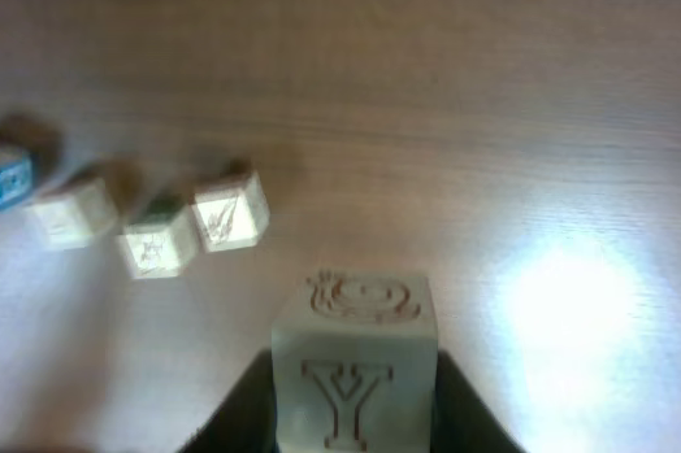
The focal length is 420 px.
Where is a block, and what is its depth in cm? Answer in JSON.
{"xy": [352, 331], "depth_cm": 7.5}
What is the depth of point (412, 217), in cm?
25.8
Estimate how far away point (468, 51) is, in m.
0.21
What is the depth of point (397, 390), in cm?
7.5
